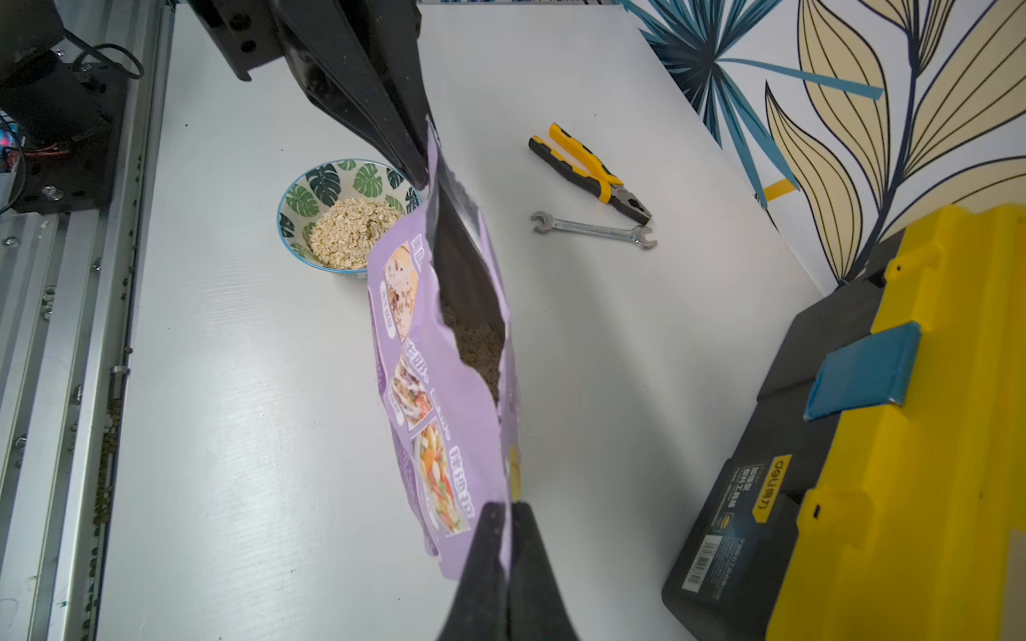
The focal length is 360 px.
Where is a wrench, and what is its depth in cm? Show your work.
Position in the image: (550, 223)
Opposite edges: (533, 219), (645, 237)
Span in the image = sqrt((645 - 533)^2 + (237 - 219)^2) = 113 px
True span ≈ 13.5 cm
Distance from the camera = focal length * true span / span in the image = 360 * 13.5 / 113 = 43.0 cm
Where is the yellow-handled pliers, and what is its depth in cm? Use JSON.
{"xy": [600, 183], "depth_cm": 43.9}
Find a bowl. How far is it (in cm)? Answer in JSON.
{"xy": [343, 179], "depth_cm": 35.5}
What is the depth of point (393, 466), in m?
0.293
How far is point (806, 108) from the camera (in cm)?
43.4
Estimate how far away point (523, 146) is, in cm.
47.0
